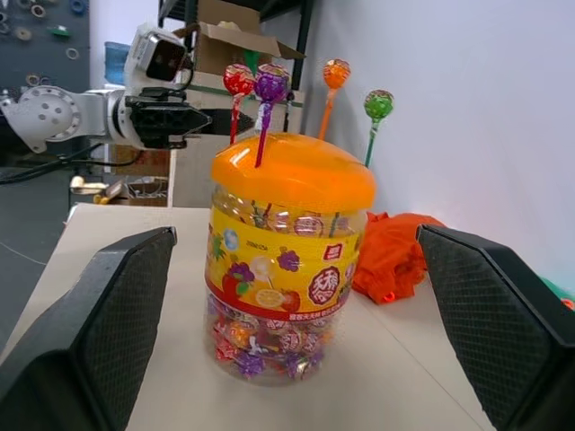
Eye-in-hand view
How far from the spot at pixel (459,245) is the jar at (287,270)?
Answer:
21.7 centimetres
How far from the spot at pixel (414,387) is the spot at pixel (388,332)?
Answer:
9.2 centimetres
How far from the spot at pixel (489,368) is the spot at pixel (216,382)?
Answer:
30.4 centimetres
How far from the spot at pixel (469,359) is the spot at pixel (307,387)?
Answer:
29.5 centimetres
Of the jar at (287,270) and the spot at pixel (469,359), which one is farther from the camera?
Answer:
the jar at (287,270)
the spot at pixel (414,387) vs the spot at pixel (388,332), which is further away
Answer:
the spot at pixel (388,332)
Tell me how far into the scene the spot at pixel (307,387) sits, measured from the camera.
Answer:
34.0 centimetres
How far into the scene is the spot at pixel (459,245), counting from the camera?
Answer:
8.3 centimetres
